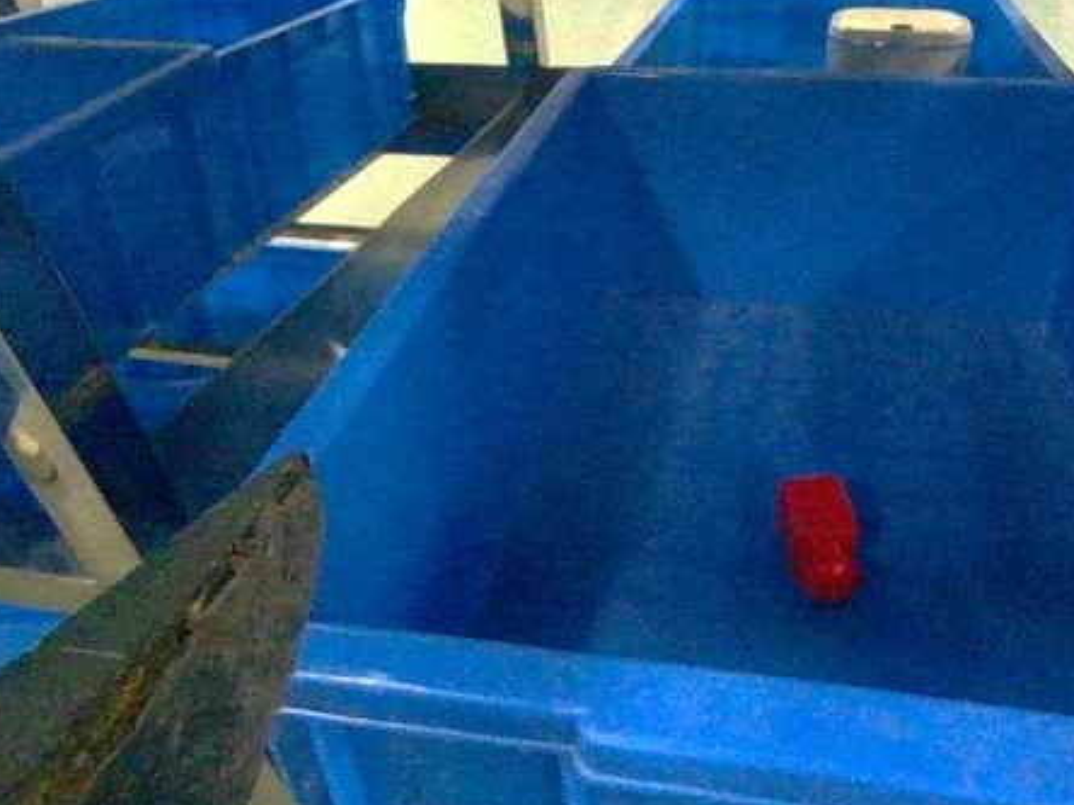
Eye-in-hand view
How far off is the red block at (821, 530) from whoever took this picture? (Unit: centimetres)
Depth: 45.3 centimetres.
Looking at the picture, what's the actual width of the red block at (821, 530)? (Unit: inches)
I'd put it at 1.4 inches.
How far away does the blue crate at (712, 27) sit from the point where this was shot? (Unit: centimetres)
103.3 centimetres.
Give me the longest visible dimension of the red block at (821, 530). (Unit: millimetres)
Probably 60 millimetres.
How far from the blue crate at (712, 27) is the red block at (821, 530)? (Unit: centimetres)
69.5 centimetres
